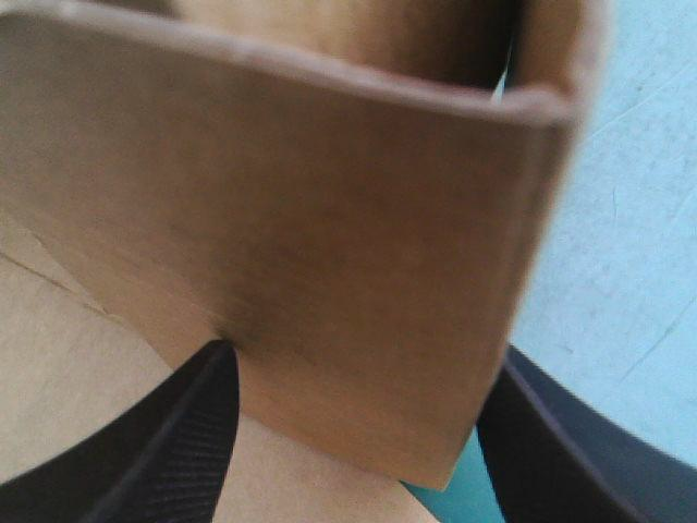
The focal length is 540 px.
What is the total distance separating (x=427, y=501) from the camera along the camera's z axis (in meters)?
0.196

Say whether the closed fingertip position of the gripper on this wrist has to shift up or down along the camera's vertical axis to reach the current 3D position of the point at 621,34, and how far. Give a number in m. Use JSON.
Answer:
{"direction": "up", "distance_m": 0.128}

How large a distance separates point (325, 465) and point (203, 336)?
99 mm

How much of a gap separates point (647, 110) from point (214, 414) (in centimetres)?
22.8

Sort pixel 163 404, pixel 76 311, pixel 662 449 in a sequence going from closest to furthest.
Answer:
pixel 163 404
pixel 662 449
pixel 76 311

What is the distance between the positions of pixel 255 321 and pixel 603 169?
185 mm

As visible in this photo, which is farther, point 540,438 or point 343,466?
point 343,466

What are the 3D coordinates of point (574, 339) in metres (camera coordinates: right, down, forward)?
(0.088, 0.040, 0.210)

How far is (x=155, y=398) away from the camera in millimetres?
92

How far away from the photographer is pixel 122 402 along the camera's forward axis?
226 mm

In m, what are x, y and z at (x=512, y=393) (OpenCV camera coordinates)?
(0.030, 0.029, 0.098)

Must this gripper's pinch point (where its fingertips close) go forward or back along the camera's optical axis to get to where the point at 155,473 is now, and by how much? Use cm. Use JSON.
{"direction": "back", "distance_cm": 4.7}

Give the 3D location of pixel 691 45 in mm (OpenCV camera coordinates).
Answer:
(158, -88, 249)

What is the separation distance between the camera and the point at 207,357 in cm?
10.7

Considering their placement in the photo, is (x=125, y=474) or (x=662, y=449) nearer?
(x=125, y=474)

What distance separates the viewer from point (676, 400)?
19.8 centimetres

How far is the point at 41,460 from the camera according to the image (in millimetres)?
221

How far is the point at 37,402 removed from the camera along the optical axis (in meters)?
0.231

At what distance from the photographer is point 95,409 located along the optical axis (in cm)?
22.6

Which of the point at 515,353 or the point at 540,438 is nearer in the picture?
the point at 540,438

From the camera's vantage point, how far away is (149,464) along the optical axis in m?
0.074

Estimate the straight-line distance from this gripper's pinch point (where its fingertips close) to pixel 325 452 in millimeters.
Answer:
94

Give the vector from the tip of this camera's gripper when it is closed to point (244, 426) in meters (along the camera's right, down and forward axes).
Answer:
(-0.042, 0.043, 0.091)

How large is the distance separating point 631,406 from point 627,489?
0.505ft

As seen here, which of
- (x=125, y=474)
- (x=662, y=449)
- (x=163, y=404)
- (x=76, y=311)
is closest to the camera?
(x=125, y=474)

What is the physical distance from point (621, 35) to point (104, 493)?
0.278 m
